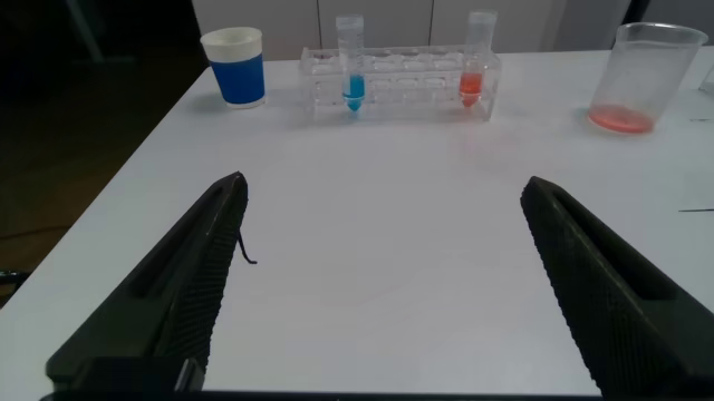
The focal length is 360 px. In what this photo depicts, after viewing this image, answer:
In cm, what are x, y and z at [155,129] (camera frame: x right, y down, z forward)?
(-25.4, -9.1, 46.8)

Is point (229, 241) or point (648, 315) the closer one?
point (648, 315)

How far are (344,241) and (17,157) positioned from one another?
7.924 ft

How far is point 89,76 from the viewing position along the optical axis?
2.768m

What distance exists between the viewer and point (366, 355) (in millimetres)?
233

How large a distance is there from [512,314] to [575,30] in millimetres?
1292

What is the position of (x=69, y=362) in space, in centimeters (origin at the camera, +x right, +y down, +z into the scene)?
(-4.8, 2.8, 6.2)

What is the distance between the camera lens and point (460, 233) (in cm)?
31.1

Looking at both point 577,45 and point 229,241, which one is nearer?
point 229,241

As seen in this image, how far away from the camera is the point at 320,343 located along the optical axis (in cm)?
24.0

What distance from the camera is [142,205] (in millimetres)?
353

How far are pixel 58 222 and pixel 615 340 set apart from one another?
6.322 ft

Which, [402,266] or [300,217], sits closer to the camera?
[402,266]

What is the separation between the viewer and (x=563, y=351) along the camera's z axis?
0.755 ft

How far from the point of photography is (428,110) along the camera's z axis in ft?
1.529

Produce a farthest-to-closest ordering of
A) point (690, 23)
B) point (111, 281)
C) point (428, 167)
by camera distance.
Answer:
point (690, 23) > point (428, 167) > point (111, 281)

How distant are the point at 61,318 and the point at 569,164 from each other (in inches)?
18.77

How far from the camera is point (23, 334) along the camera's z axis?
25.2 cm

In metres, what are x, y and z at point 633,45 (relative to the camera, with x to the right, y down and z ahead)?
(0.297, -0.163, 0.375)

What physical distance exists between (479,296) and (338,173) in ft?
0.615

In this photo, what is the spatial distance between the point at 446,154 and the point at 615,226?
170mm

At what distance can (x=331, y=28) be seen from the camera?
4.157 feet

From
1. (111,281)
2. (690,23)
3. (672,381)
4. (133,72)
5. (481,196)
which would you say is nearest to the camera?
(672,381)
